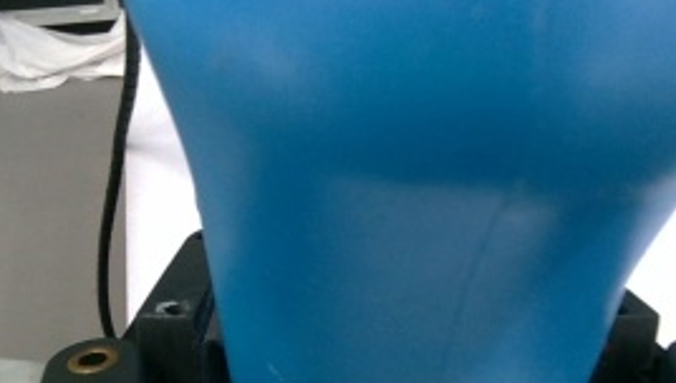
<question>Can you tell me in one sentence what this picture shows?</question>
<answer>A smooth, shiny blue object fills most of the view between black gripper parts, with a white surface behind it and a black cable, a grey area and some white cloth off to the left.</answer>
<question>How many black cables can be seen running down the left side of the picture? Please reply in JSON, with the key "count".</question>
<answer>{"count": 1}</answer>
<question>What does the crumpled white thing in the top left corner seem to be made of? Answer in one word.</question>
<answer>Fabric</answer>
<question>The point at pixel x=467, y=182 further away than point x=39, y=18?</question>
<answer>No.</answer>
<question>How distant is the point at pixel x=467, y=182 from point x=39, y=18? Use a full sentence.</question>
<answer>In the real scene, point x=39, y=18 and the point at pixel x=467, y=182 are separated by 199.1cm, point to point.</answer>
